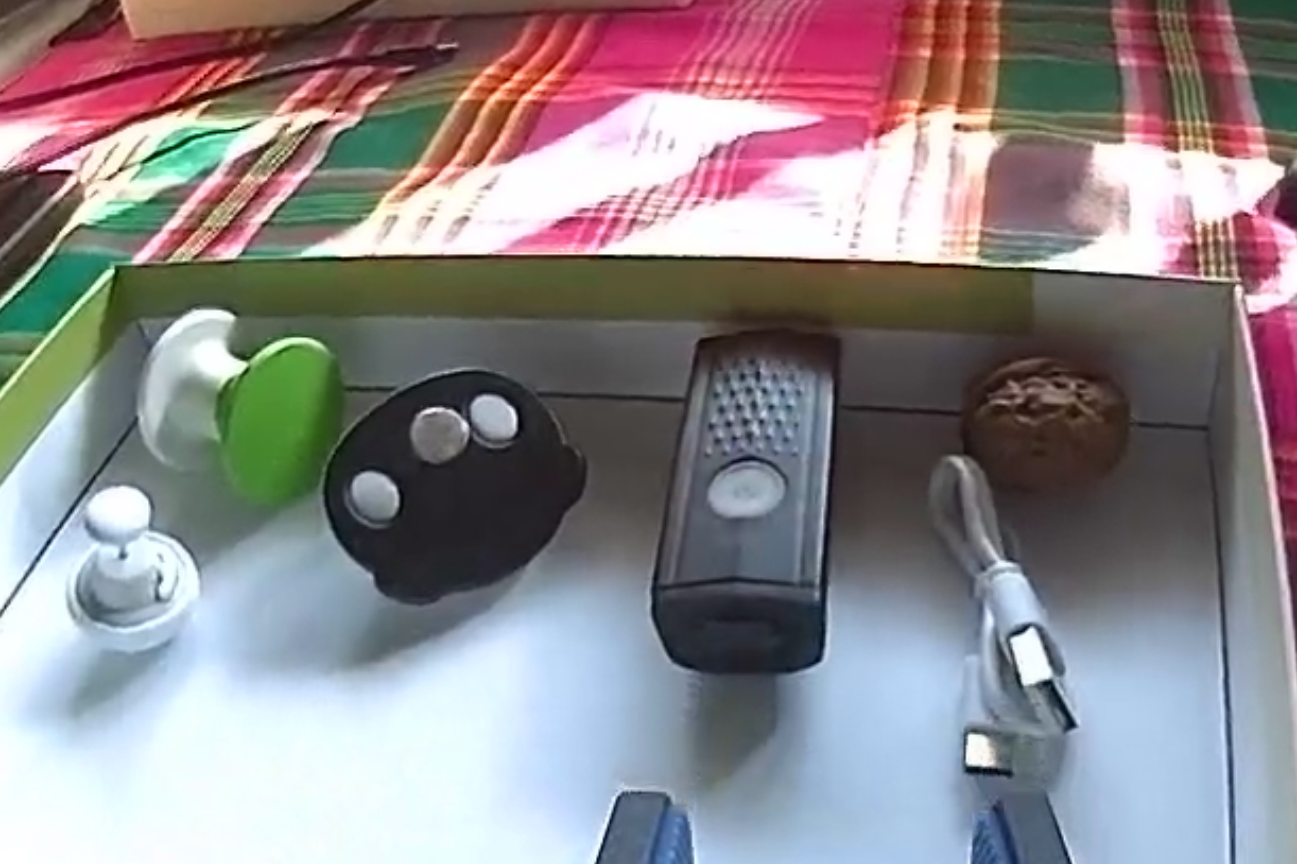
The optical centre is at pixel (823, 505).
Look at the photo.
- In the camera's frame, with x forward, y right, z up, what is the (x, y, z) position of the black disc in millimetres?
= [225, -65, 4]
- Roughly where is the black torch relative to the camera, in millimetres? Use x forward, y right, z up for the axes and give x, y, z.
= [211, -11, 1]
